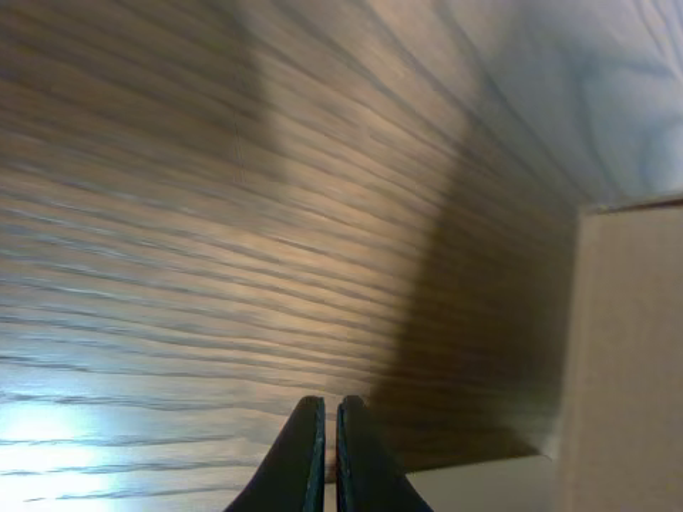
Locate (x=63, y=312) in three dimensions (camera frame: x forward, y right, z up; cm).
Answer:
(11.6, -7.2, -1.4)

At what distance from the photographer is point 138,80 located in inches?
4.38

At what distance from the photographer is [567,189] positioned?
24.0 cm

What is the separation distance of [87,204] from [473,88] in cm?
14.2

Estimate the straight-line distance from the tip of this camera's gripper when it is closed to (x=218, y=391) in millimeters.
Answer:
67

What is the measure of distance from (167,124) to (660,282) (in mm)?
130

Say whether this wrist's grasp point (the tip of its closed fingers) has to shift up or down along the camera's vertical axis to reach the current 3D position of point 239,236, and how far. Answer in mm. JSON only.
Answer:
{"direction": "up", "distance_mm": 40}

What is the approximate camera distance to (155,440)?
142 mm

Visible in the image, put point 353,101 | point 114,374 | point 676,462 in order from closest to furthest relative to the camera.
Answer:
point 676,462 → point 114,374 → point 353,101

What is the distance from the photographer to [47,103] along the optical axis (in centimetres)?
10.2

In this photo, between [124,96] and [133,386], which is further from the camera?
[133,386]

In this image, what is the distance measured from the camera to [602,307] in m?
0.124

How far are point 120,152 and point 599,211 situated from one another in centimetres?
12.9

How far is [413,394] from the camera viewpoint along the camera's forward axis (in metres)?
0.213

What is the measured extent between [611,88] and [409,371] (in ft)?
0.581

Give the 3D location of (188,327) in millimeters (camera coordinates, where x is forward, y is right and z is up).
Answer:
(138, -46, -22)

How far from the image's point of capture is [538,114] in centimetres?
20.9

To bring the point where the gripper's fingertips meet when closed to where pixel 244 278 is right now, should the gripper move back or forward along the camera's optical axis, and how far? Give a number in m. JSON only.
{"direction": "forward", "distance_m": 0.049}

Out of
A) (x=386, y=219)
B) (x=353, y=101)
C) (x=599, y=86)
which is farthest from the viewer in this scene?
(x=599, y=86)

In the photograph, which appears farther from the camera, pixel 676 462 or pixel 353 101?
pixel 353 101

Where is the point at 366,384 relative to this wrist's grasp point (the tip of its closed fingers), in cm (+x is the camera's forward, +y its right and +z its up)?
(9.7, 1.4, -2.0)

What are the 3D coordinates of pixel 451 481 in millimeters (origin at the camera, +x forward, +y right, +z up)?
(240, 57, -117)

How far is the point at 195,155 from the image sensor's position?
12.5 cm

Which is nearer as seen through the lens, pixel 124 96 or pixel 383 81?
pixel 124 96

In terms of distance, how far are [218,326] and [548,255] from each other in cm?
18.3

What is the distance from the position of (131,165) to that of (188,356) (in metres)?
0.060

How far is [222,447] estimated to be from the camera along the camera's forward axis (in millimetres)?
158
